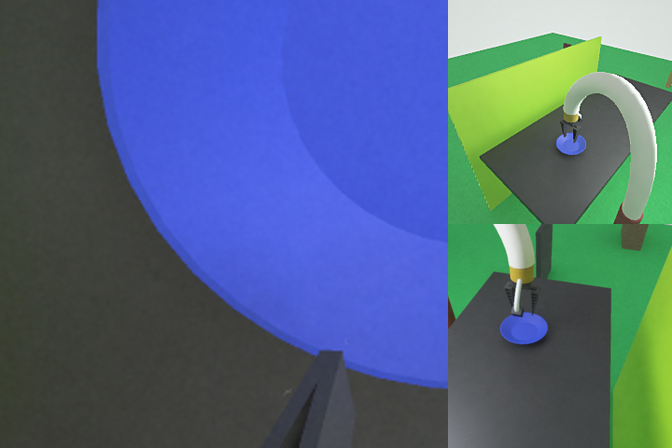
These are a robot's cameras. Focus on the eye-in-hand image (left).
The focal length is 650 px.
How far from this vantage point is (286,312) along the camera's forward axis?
0.169 meters

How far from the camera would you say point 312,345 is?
17.0cm

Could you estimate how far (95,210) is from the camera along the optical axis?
0.648 feet

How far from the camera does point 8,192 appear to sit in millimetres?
206

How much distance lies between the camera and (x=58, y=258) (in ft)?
0.712

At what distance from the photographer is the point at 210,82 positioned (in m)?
0.144
